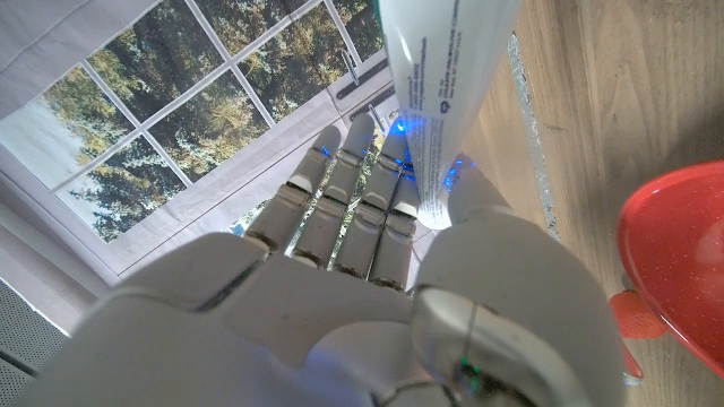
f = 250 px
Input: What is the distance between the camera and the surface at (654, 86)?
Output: Roughly 17.5 centimeters from the viewpoint.
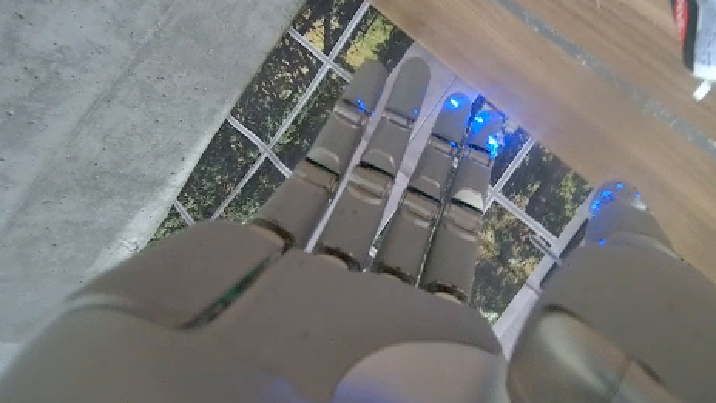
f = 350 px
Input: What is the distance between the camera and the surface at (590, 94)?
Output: Roughly 30.9 centimeters from the viewpoint.
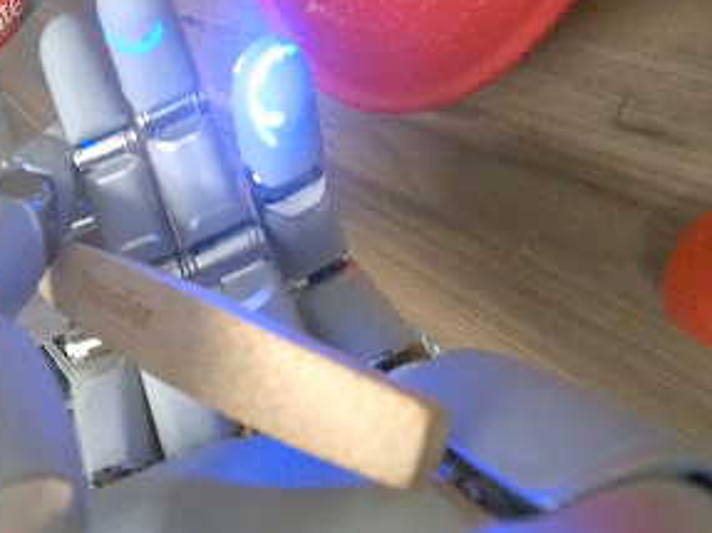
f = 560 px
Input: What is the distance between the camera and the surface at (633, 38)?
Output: Roughly 22.7 centimeters from the viewpoint.
